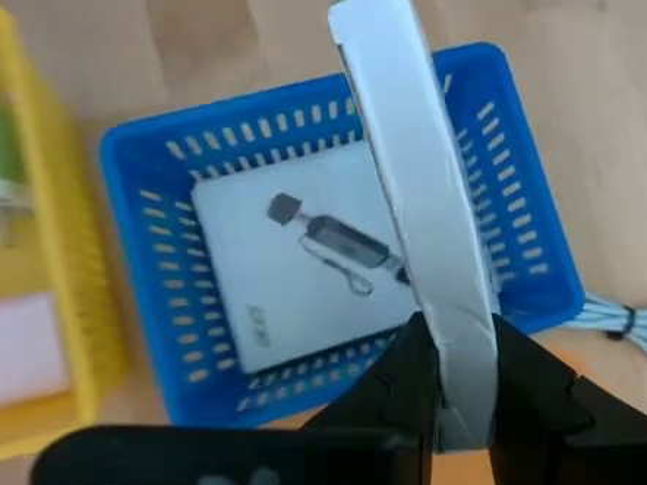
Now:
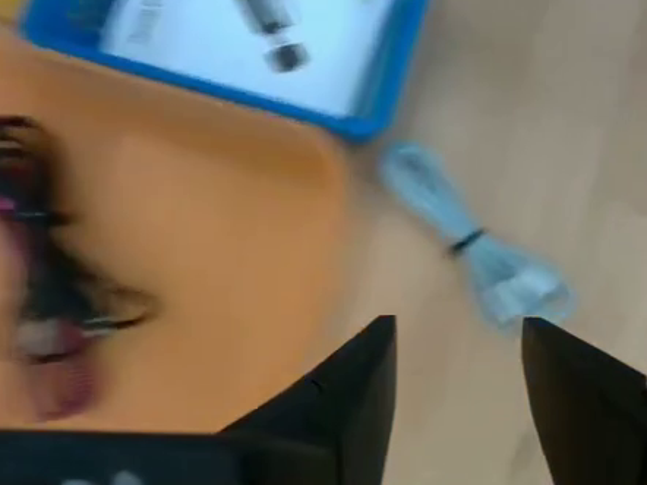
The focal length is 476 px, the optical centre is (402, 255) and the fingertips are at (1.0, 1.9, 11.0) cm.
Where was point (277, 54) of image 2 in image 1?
[399, 278]
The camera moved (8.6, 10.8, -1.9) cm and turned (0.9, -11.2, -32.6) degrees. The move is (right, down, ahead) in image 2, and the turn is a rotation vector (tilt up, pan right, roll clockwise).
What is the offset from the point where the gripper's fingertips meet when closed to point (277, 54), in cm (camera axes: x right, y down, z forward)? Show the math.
Match in image 1: (399, 278)
Lens distortion: small
Without the rotation = (399, 278) rotated by (-0.9, 11.2, 32.6) degrees = (474, 306)
Shift in y = 306 - 54 = 252 px
Pixels from centre = 306 - 255 = 51 px
Depth = (focal length · move down - pixels from centre · move ahead) / shift = (476 · 10.8 - 51 · (-1.9)) / 252 = (5140.8 - (-96.9)) / 252 = 5237.7 / 252 = 20.8 cm
Right of the camera = (x - centre x) · depth / focal length = (277 - 402) · 20.8 / 476 = -5.5 cm
Down from the camera = (y - centre y) · depth / focal length = (54 - 255) · 20.8 / 476 = -8.8 cm
Offset = (right, down, depth) - fingertips = (-5.5, -8.8, 20.8) - (1.0, 1.9, 11.0) = (-6.5, -10.7, 9.8) cm
Would the fingertips close on that exact spot? no
